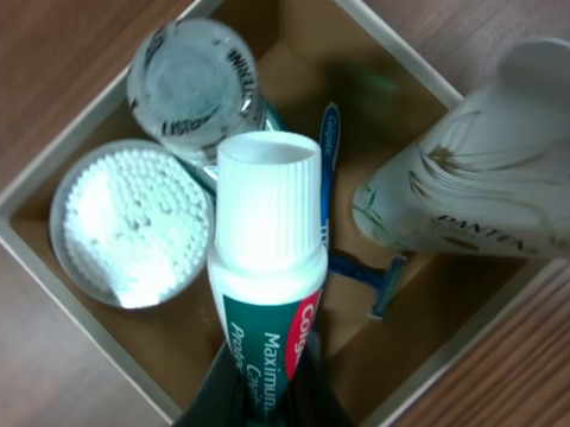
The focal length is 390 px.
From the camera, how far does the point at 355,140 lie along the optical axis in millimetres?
263

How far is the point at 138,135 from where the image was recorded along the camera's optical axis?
19.1 centimetres

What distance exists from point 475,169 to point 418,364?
11.5 centimetres

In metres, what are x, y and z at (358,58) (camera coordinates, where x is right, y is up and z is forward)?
(0.037, 0.078, 0.196)

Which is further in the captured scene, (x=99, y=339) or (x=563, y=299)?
(x=563, y=299)

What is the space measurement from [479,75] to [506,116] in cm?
23.1

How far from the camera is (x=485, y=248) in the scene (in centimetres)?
13.1

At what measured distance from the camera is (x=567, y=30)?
10.46 inches

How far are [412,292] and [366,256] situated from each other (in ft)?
0.121

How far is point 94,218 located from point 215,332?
4.66 inches

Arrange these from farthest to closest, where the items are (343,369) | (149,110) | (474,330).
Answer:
(343,369) > (474,330) > (149,110)

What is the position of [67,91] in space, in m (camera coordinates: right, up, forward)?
(-0.157, 0.087, 0.269)

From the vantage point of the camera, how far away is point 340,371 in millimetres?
251

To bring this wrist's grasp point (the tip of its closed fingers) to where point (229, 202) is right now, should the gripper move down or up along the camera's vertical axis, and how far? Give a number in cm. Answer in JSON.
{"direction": "up", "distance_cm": 3.6}

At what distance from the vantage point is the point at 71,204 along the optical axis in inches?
7.18

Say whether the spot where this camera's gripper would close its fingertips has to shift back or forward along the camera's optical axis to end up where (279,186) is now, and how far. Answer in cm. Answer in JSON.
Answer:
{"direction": "back", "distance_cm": 3.5}

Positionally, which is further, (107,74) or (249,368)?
(107,74)

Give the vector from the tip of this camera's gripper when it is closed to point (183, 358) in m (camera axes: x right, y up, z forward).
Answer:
(-0.052, -0.047, 0.117)

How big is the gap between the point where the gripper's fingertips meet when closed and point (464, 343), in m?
0.104

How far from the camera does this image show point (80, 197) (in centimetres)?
18.3

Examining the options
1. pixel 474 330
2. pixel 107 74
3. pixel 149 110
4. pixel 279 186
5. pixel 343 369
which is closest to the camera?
pixel 279 186

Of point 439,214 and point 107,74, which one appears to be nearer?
point 439,214

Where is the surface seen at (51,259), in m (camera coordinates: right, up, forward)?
(-0.111, -0.022, 0.178)

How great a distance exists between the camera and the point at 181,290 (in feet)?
0.603

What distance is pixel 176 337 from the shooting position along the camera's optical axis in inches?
8.86

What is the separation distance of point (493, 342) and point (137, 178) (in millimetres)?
247

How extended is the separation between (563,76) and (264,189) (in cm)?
4.6
